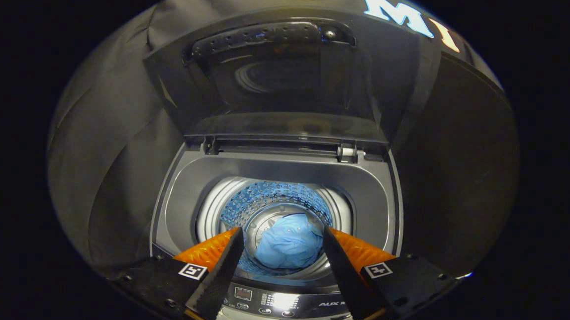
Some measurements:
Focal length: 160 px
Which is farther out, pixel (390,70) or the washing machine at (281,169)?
washing machine at (281,169)
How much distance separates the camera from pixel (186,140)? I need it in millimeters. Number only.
291
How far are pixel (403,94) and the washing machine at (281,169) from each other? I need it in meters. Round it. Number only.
0.22
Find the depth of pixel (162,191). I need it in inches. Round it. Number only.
9
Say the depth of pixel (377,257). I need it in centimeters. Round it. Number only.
8
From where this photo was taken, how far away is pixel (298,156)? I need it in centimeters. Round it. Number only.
25
